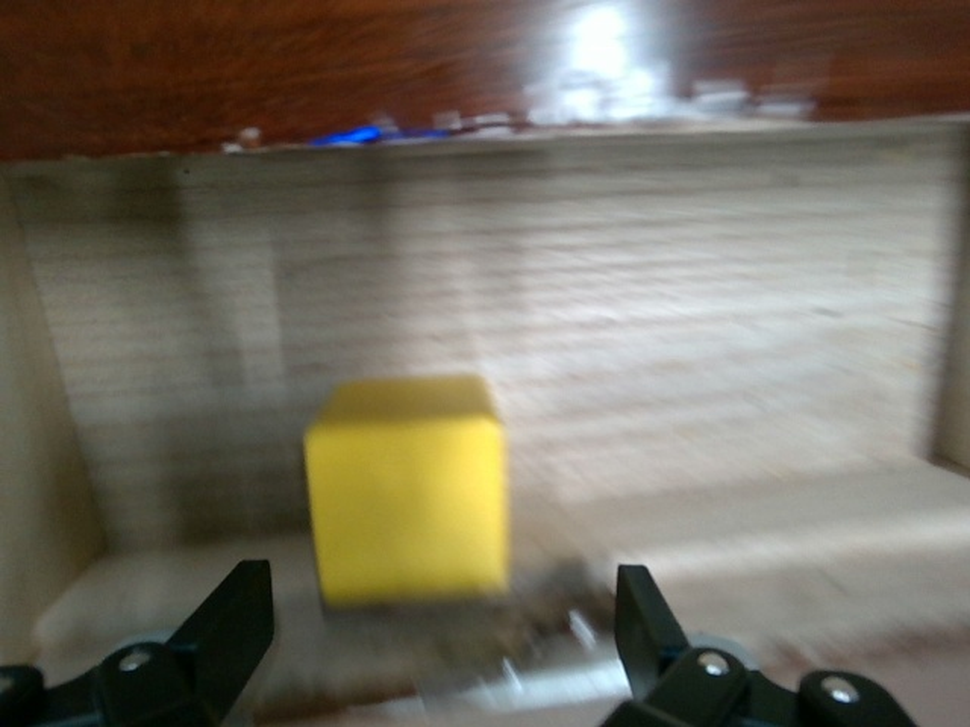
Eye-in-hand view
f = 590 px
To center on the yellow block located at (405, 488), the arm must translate left.
